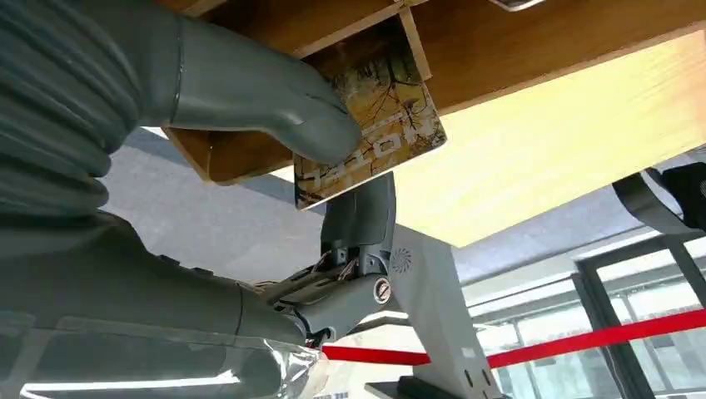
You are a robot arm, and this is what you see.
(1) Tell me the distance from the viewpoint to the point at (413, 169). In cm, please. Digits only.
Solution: 39.5
